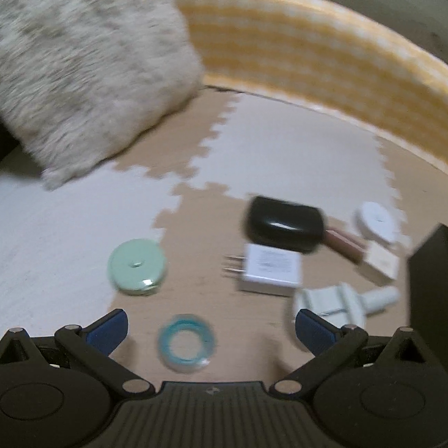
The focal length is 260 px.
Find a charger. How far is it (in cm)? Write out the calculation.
Position in the image: (268, 270)
Edge pixels: (260, 293), (267, 246)
Size in pixels = √((267 − 260)² + (293 − 246)²) = 48 px
True size ≈ 3.8 cm
Depth = focal length × true size ÷ size in pixels = 260 × 3.8 ÷ 48 = 20.6 cm
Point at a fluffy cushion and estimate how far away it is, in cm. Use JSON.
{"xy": [75, 77], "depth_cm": 19.9}
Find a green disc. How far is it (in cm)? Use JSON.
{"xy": [136, 266], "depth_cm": 20.6}
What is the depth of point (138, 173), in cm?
28.5
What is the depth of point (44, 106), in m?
0.198
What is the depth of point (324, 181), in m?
0.299
